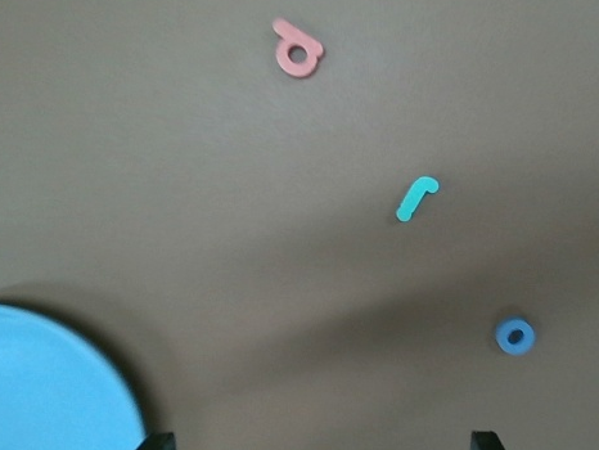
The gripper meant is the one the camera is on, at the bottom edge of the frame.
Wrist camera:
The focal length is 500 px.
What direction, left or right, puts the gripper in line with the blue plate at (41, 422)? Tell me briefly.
Looks like left.

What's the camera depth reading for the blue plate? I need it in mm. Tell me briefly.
I'd say 341 mm.

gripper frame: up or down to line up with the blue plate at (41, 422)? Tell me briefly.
Shift down.

